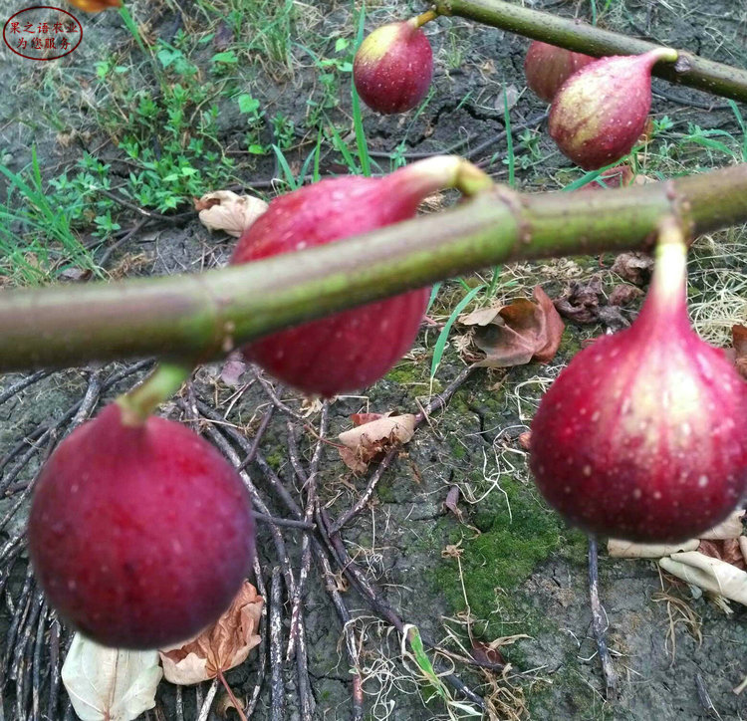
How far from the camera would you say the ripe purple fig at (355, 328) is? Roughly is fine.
The camera is 0.25 m from the ripe purple fig at (355, 328).
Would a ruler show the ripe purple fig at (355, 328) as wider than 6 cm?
no
